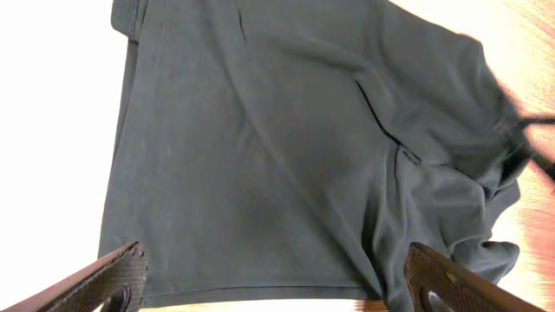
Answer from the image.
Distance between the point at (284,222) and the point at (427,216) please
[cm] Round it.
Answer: Around 20 centimeters
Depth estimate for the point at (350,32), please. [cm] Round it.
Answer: Around 32 centimeters
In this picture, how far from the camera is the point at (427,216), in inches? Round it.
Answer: Around 15 inches
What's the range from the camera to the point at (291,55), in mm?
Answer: Around 301 millimeters
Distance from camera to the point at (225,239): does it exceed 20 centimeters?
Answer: Yes
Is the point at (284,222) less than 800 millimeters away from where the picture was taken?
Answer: Yes
